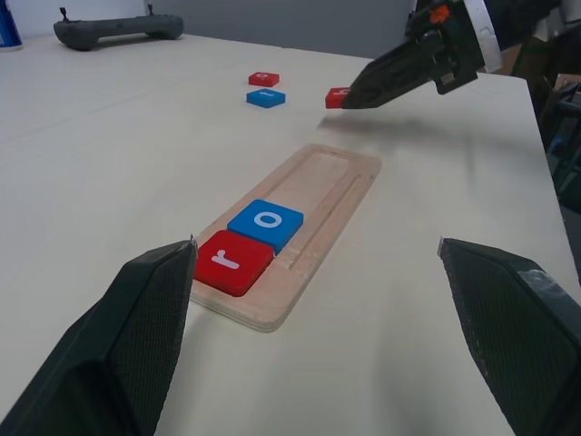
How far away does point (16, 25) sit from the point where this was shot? 61.5 centimetres
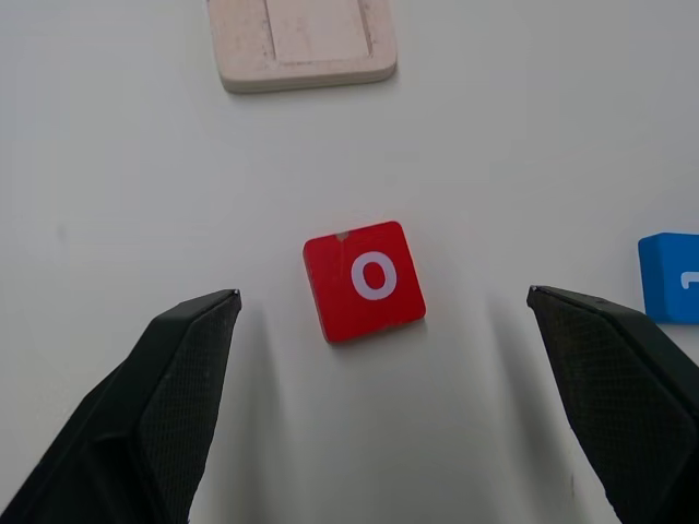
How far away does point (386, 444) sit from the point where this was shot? 12.5 centimetres
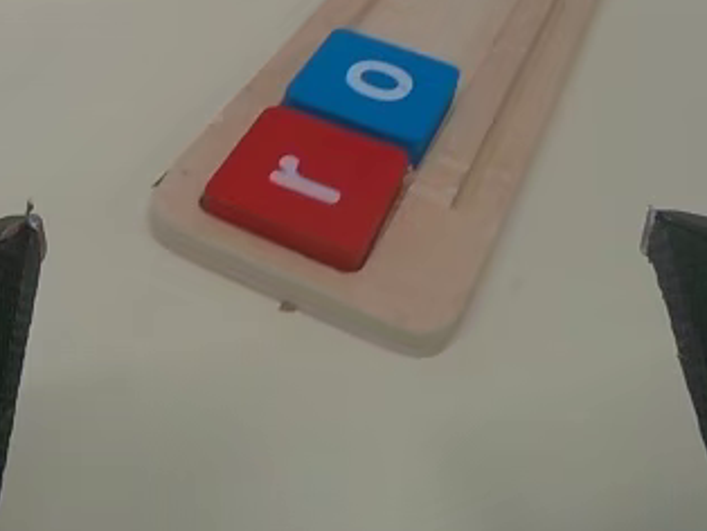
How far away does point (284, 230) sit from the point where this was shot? 15.5 centimetres
